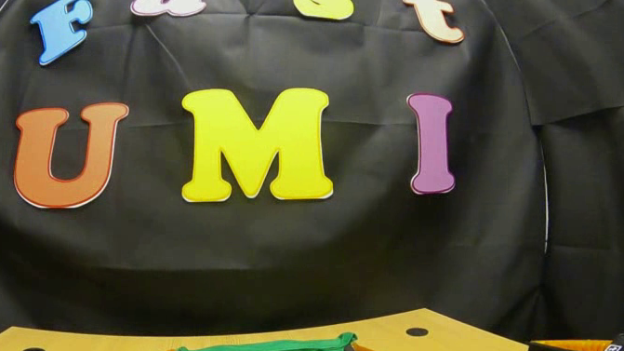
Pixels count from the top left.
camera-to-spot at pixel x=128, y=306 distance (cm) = 49
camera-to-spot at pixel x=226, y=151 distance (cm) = 61
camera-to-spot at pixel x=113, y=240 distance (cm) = 50
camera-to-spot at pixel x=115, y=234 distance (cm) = 51
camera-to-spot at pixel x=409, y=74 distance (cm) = 77
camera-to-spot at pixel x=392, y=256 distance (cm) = 69
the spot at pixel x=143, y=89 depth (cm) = 59
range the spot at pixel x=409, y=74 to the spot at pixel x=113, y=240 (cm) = 87
